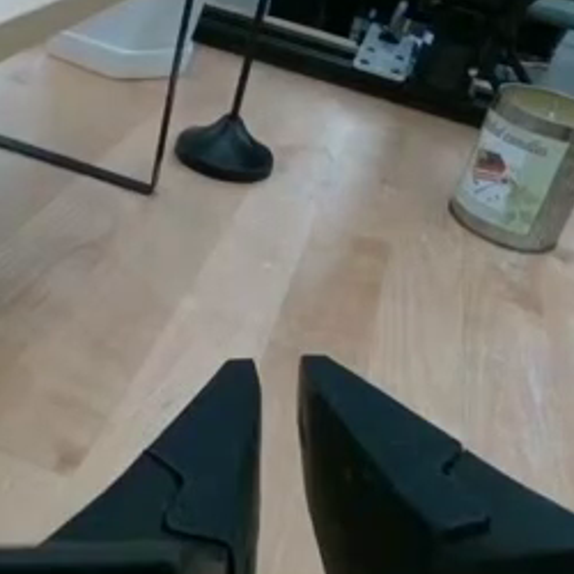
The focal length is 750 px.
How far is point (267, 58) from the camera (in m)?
0.720
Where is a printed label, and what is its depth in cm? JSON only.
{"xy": [506, 184], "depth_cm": 47.5}
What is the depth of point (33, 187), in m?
0.429
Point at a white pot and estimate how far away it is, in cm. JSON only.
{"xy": [118, 42], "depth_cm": 59.1}
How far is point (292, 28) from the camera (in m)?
0.784
